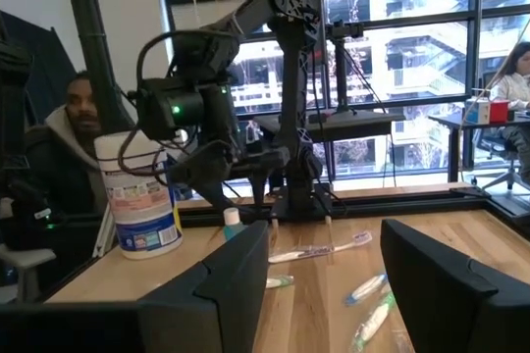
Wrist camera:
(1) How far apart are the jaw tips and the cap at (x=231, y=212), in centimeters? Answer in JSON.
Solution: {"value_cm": 39.1}
